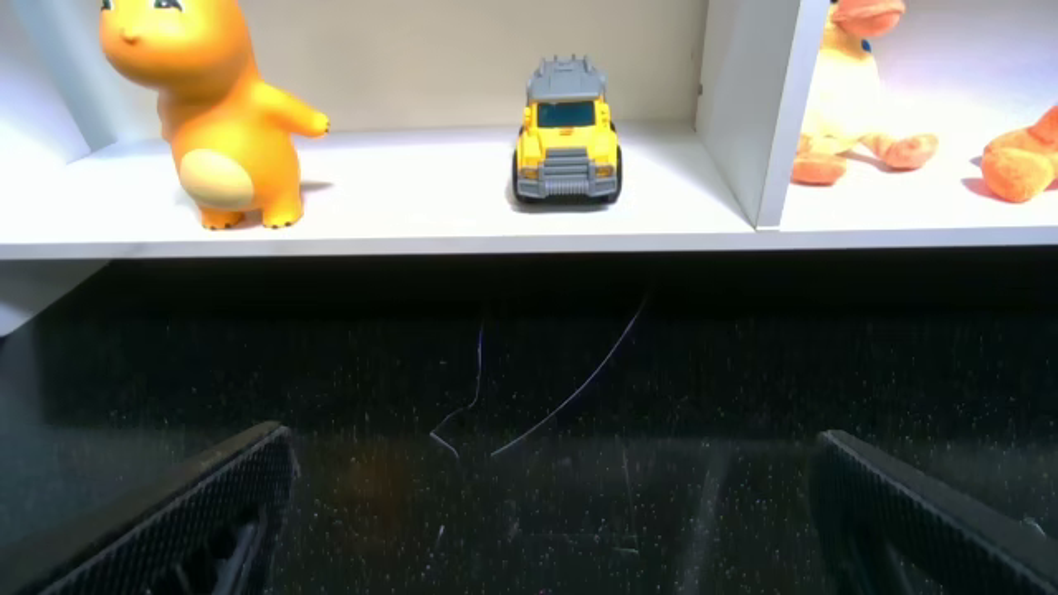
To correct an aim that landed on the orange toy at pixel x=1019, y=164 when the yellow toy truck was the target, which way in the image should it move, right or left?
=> left
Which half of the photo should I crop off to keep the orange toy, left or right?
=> left
